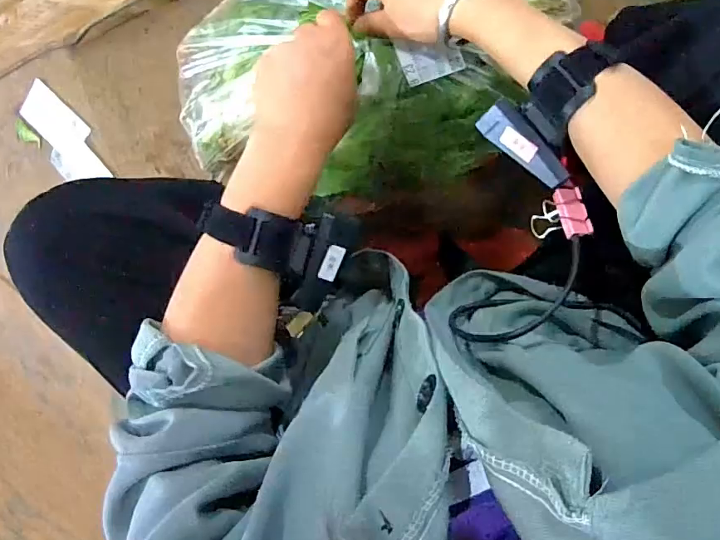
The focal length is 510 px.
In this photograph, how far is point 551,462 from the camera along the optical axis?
17.6 centimetres

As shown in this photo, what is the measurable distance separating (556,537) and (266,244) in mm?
238

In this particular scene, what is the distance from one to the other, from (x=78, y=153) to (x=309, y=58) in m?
0.592

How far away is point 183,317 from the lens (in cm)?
31.0

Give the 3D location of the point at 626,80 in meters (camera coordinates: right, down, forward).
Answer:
(0.154, -0.108, 0.251)

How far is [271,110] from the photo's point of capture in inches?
12.72

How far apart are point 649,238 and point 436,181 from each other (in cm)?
25.4

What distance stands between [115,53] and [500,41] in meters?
0.634

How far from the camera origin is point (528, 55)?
27.7cm

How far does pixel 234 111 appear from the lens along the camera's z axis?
1.415 feet

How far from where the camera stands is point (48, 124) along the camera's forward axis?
27.86 inches

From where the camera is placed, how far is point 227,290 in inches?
12.21

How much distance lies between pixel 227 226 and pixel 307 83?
10.7 centimetres

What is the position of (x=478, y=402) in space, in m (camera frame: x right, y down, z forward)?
(0.050, 0.056, 0.208)

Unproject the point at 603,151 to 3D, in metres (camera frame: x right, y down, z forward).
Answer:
(0.140, -0.067, 0.264)

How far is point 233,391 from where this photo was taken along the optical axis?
29.5cm

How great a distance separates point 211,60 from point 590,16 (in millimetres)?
494

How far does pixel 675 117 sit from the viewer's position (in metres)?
0.244
